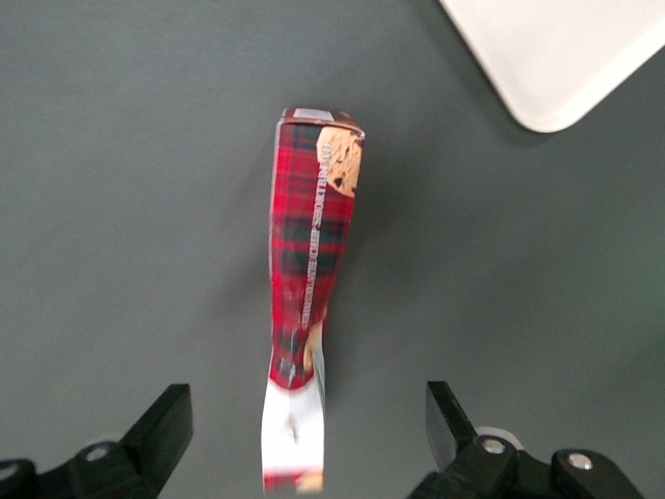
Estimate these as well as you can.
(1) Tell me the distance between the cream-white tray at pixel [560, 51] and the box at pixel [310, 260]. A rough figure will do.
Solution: Close to 221 millimeters.
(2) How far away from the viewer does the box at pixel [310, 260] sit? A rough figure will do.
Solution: The camera is 232 millimeters from the box at pixel [310, 260].
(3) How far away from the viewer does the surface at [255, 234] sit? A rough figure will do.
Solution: 300 millimeters from the camera.
